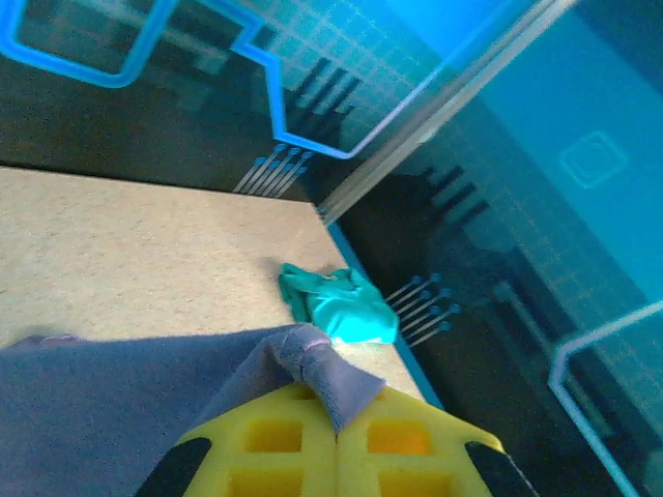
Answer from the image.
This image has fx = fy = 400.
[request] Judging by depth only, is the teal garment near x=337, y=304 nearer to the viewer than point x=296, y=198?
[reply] yep
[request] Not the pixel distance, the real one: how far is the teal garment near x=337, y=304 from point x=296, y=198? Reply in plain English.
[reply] It's about 31.6 cm.
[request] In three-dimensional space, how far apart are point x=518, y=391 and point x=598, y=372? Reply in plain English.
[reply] roughly 13.6 cm
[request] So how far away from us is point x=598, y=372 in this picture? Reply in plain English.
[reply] It's about 65.8 cm away.
